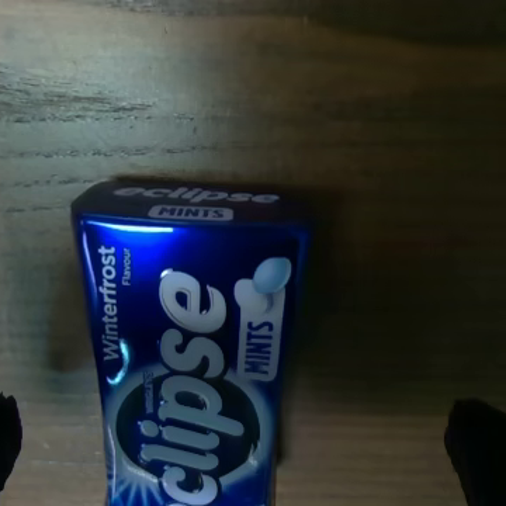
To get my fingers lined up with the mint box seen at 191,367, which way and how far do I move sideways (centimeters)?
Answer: 0.8 centimeters to the left.
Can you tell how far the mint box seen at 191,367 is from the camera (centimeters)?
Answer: Around 7.9 centimeters.
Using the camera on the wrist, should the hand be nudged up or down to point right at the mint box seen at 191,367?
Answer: Up.
